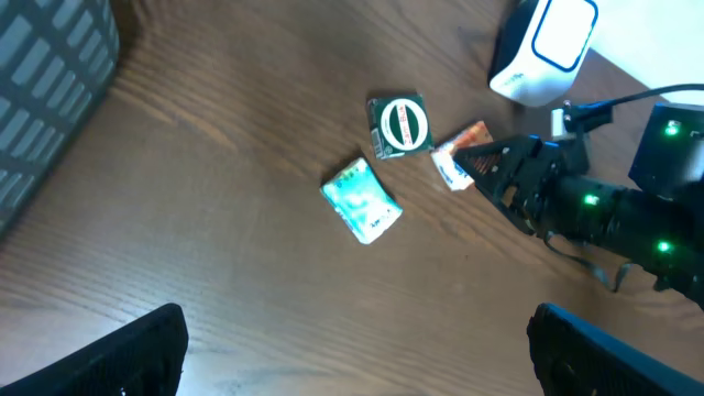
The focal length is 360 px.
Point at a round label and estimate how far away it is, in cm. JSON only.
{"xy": [404, 120], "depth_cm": 39.2}
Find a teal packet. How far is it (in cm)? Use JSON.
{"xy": [365, 207], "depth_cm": 36.2}
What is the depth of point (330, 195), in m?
0.36
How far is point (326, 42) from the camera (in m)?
0.40
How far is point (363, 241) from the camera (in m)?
0.37
